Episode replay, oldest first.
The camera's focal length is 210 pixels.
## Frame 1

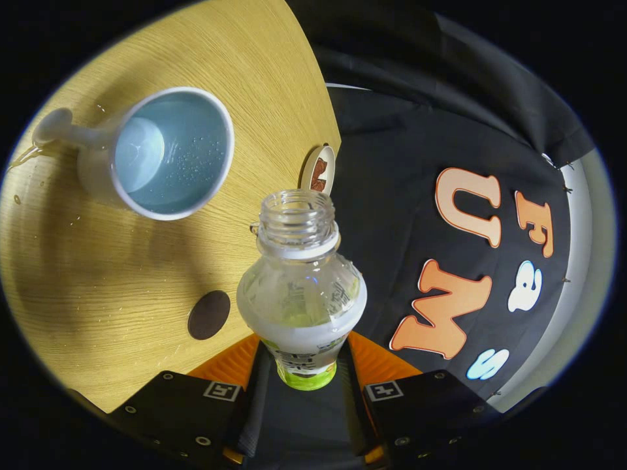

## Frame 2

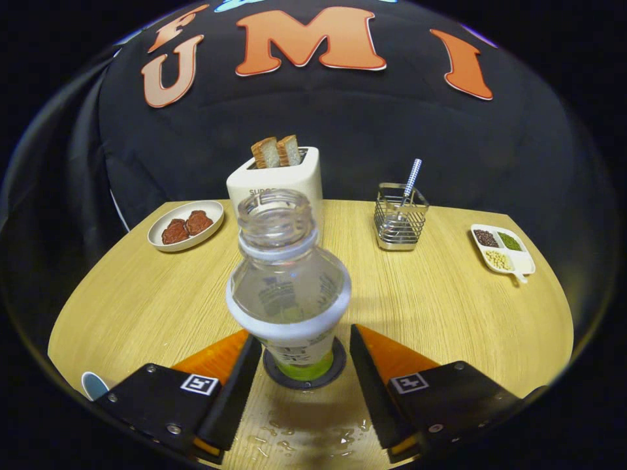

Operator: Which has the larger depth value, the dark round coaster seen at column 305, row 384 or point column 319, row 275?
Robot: dark round coaster seen at column 305, row 384
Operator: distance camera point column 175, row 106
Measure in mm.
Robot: 405
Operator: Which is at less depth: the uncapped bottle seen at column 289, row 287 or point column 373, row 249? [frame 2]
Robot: uncapped bottle seen at column 289, row 287
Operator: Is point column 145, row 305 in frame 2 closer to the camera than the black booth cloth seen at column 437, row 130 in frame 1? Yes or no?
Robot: yes
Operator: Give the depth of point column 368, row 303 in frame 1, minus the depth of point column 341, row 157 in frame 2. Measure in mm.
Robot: 150
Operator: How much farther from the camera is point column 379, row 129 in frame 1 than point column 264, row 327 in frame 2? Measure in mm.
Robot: 644
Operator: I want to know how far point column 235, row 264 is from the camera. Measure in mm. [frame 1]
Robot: 349
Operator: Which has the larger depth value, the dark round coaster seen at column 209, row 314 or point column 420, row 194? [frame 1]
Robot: point column 420, row 194
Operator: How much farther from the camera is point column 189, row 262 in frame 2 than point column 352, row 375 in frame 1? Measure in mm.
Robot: 269
